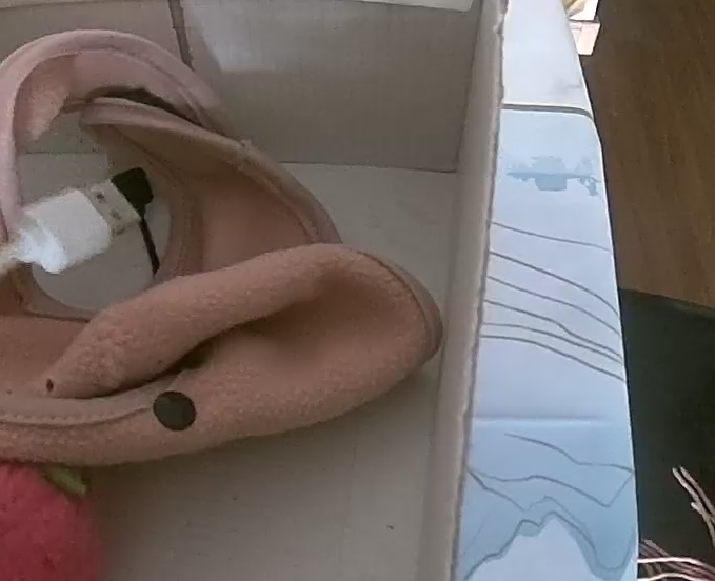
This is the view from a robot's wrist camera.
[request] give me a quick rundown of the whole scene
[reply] An open cardboard box with a pale interior holds a folded pink fleece item with a dark round snap, a white USB connector and a fuzzy red thing at the lower left. The box's right side has a light blue and white outer face with wavy dark lines. Beyond it there's a brown wood-look surface, something dark, and a few thin strands at the lower right.
[request] Estimate the camera's range to the pink fleece garment @ (236, 321). (in mm)
[reply] 219 mm
[request] How far would I have to move to get from the point at (639, 360) to the pink fleece garment @ (236, 321) in a straight line? (in mm)
[reply] 461 mm
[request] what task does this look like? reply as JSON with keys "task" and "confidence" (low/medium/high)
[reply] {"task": "picking items out of or placing them into a cardboard box", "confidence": "low"}
[request] For the point at (700, 482) and the point at (220, 322), how much farther from the camera is the first? (in mm)
[reply] 319 mm
[request] What distance separates the point at (639, 360) from the camera? (in mm)
[reply] 598 mm
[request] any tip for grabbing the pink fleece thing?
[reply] Pinch a raised fold of the fabric and lift slowly, making sure the USB cable isn't snagged in it.
